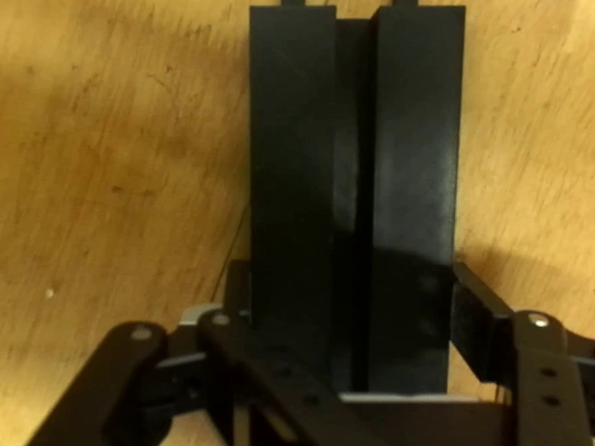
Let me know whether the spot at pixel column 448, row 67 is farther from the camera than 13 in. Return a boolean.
False

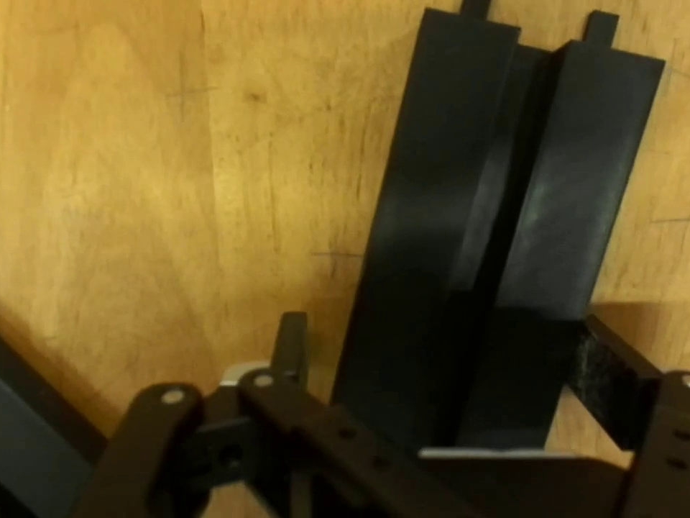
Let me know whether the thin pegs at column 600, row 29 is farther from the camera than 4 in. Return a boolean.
True

